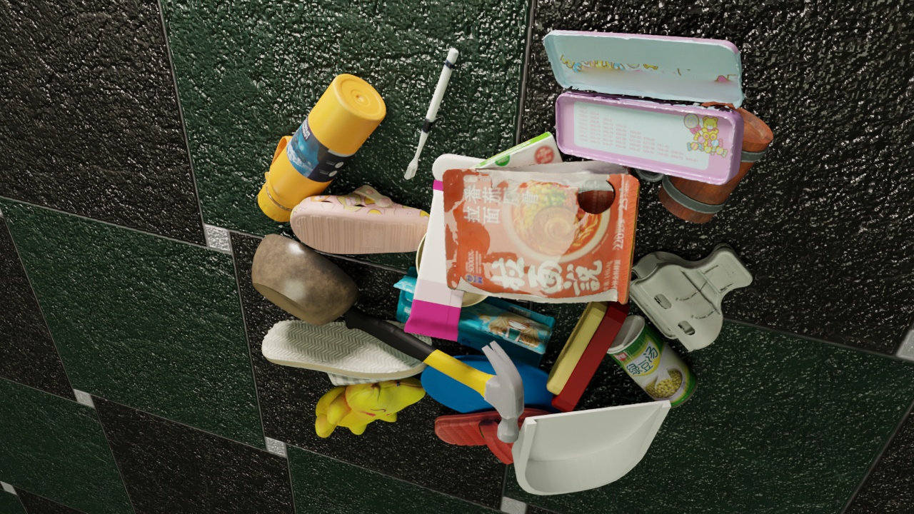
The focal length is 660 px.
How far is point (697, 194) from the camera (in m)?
0.674
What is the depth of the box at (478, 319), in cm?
92.9
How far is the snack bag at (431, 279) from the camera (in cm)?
83.4
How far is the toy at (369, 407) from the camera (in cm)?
109.9
